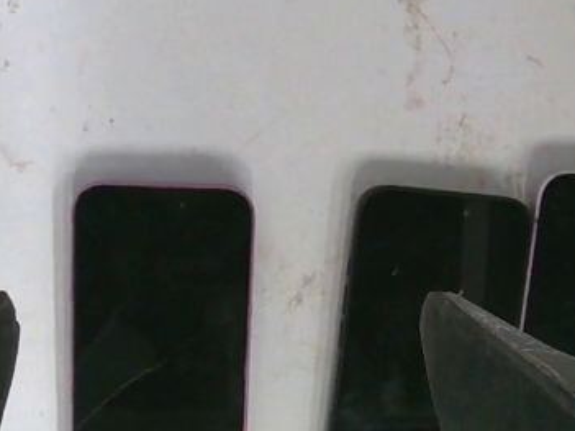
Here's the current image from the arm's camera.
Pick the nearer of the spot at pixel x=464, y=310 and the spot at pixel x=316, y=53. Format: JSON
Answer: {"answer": "spot at pixel x=464, y=310"}
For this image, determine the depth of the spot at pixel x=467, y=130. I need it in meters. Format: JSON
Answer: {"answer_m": 0.294}
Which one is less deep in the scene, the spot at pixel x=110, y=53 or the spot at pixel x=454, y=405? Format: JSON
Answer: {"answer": "spot at pixel x=454, y=405"}
